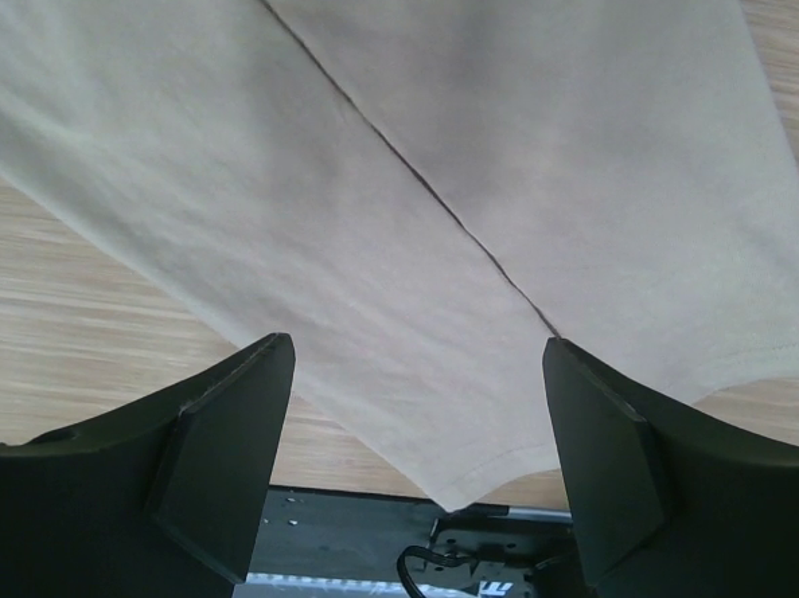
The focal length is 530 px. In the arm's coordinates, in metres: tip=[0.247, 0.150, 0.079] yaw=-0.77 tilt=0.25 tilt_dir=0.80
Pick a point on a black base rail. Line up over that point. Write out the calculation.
Black base rail: at (397, 540)
Going straight down, the gripper lands at: (417, 224)
Offset right in the picture ≈ -0.014 m
Offset up in the picture ≈ -0.246 m
Picture right, in the arm's axes = (cos(yaw), sin(yaw)) = (cos(-0.77), sin(-0.77)) = (0.718, -0.696)
Picture up, in the arm's axes = (-sin(yaw), cos(yaw)) = (0.696, 0.718)
Move = offset right × picture right + offset up × picture up = -0.014 × (0.718, -0.696) + (-0.246) × (0.696, 0.718) = (-0.181, -0.167) m
Target = tip + move = (0.247, 0.150) + (-0.181, -0.167) = (0.066, -0.017) m
Length of the move = √((-0.181)² + (-0.167)²) = 0.246 m
Lined up before the move (within 0.02 m)? 0.246 ≥ 0.02, so no
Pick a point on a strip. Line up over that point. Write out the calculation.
Strip: at (530, 122)
Going straight down, the gripper lands at: (417, 224)
Offset right in the picture ≈ 0.039 m
Offset up in the picture ≈ 0.042 m
Picture right, in the arm's axes = (cos(yaw), sin(yaw)) = (cos(-0.77), sin(-0.77)) = (0.718, -0.696)
Picture up, in the arm's axes = (-sin(yaw), cos(yaw)) = (0.696, 0.718)
Move = offset right × picture right + offset up × picture up = 0.039 × (0.718, -0.696) + 0.042 × (0.696, 0.718) = (0.057, 0.003) m
Target = tip + move = (0.247, 0.150) + (0.057, 0.003) = (0.304, 0.153) m
Length of the move = √(0.057² + 0.003²) = 0.057 m
Lined up before the move (within 0.02 m)? 0.057 ≥ 0.02, so no
